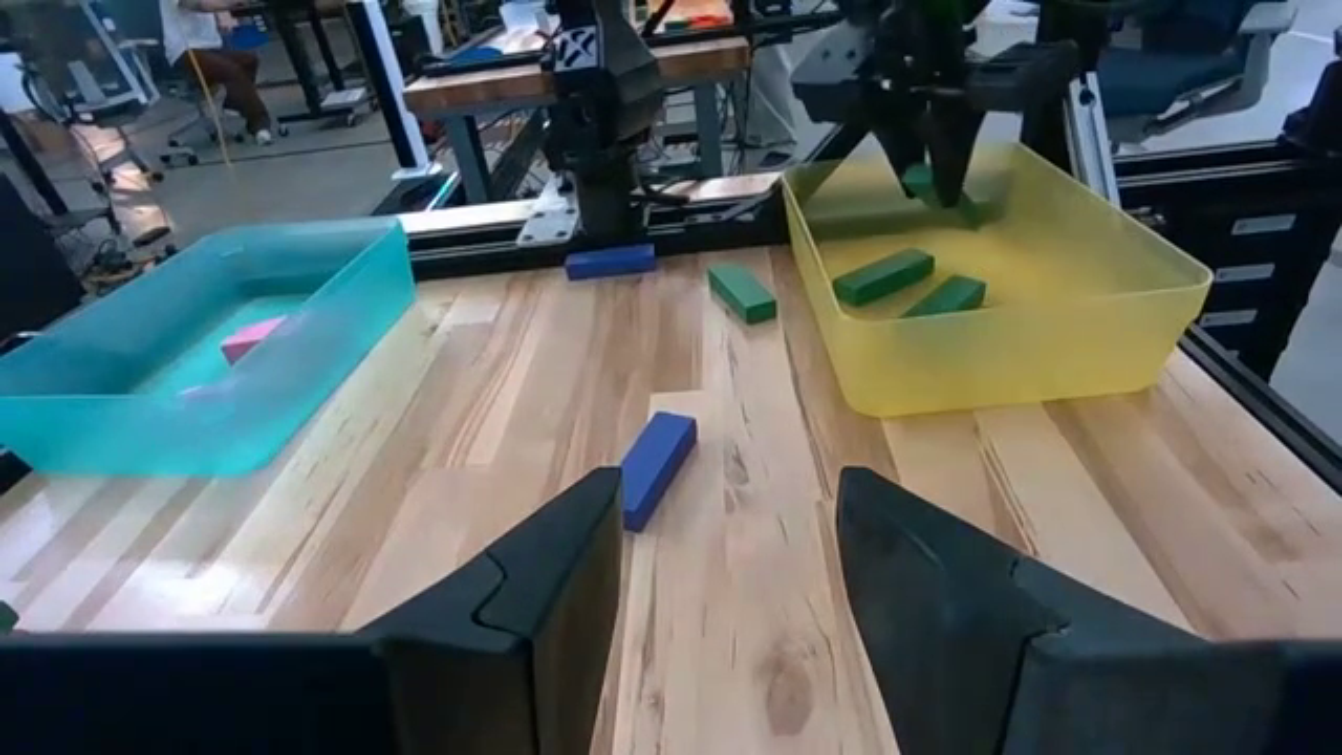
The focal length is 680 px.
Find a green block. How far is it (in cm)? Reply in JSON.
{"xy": [734, 284], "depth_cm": 50.4}
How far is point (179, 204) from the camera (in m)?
3.795
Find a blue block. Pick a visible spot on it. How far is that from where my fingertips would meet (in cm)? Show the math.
Where the fingertips would meet: pixel (738, 502), depth ≈ 11.0 cm
Blue block: pixel (663, 443), depth ≈ 36.2 cm
Ahead = object depth − fingertip depth = 36.2 − 11.0 = 25.2 cm
Right of the fingertips ≈ -1.6 cm
Down from the fingertips ≈ 1.3 cm
Total distance = √(ahead² + right² + down²) = √(25.2² + (-1.6)² + 1.3²) = 25.3 cm
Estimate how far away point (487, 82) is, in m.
1.499
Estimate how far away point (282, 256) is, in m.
0.594
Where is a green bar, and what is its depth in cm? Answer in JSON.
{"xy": [953, 294], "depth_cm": 44.6}
